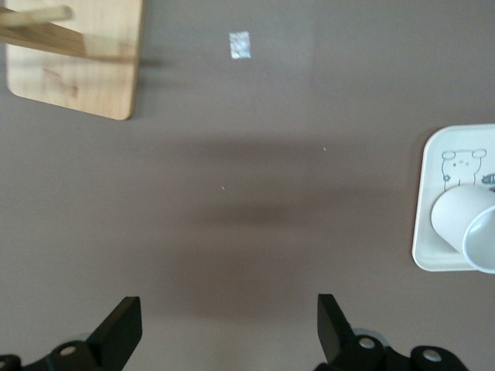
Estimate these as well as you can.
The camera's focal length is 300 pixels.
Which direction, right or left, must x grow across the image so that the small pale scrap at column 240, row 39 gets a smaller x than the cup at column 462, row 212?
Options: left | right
right
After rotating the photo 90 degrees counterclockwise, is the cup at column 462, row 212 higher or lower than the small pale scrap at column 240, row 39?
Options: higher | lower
higher
